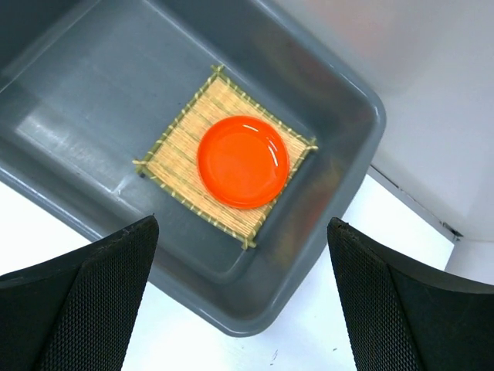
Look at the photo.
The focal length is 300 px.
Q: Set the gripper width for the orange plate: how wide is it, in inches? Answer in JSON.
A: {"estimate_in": 5.8}
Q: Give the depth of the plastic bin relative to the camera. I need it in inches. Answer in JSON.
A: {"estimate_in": 18.2}
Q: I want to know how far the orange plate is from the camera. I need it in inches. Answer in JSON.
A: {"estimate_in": 19.5}
